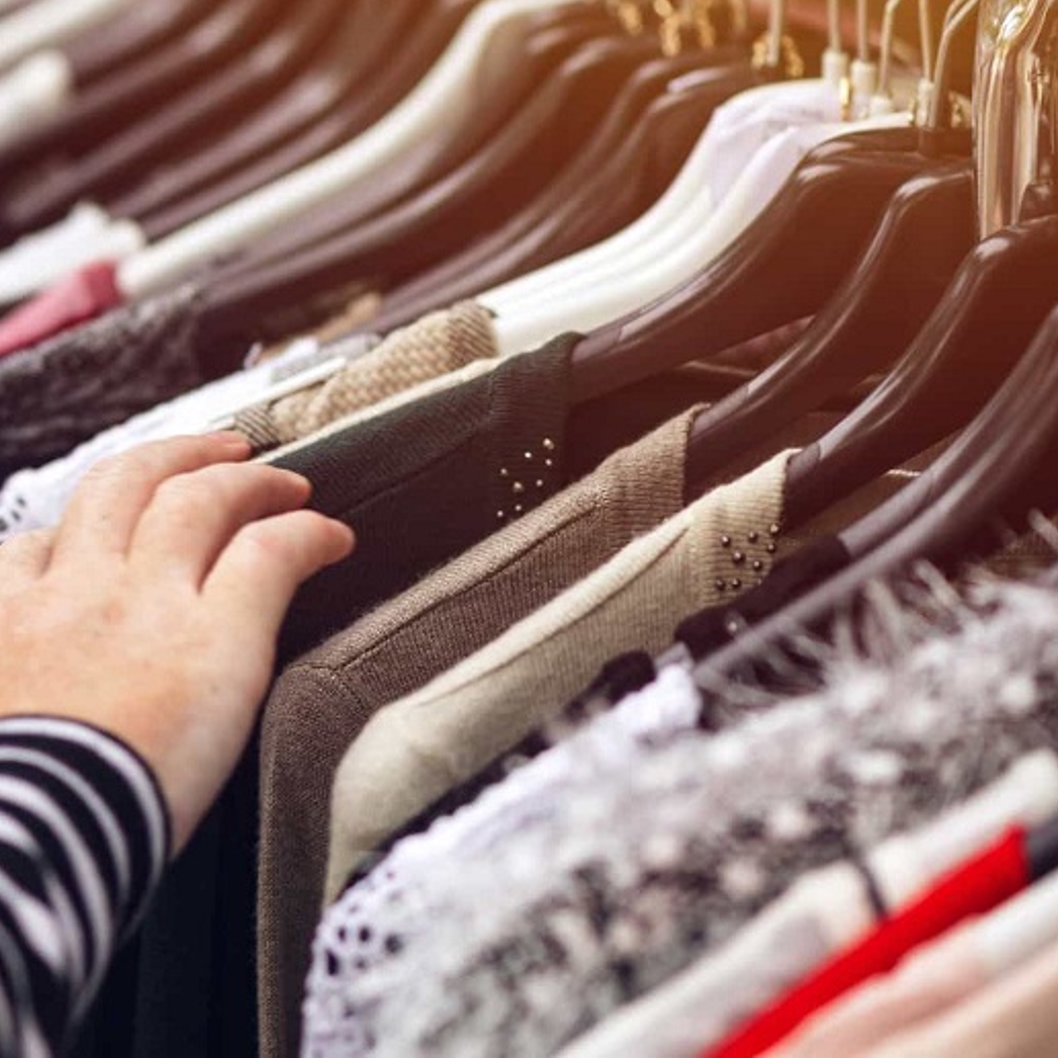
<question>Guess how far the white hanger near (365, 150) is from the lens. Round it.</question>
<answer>45 in</answer>
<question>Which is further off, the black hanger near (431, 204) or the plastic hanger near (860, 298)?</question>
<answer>the black hanger</answer>
